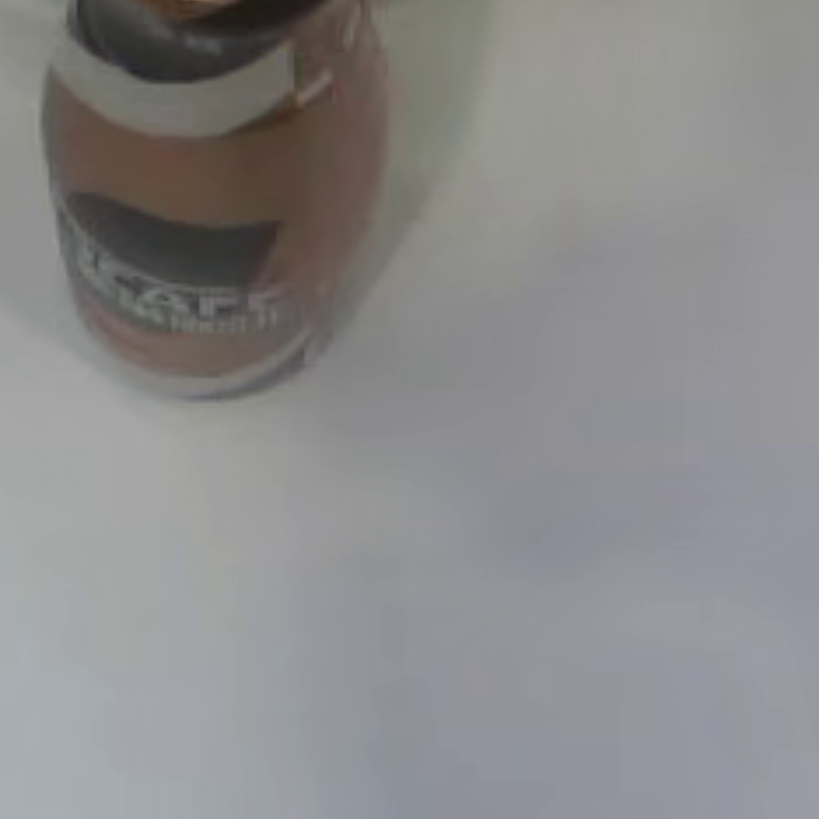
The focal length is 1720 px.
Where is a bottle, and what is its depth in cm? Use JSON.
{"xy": [215, 71], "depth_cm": 23.5}
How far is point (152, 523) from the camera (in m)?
0.346
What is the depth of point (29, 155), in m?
0.362
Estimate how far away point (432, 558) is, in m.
0.345
